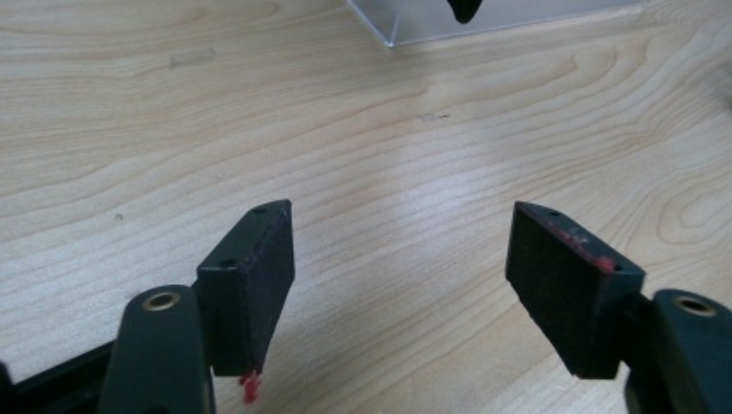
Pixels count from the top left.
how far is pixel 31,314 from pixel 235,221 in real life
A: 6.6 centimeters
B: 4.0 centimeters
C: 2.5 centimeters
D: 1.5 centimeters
A

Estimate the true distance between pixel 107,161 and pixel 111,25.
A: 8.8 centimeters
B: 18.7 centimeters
A

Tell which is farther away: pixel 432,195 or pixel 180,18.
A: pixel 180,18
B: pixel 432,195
A

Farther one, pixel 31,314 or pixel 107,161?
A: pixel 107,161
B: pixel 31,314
A

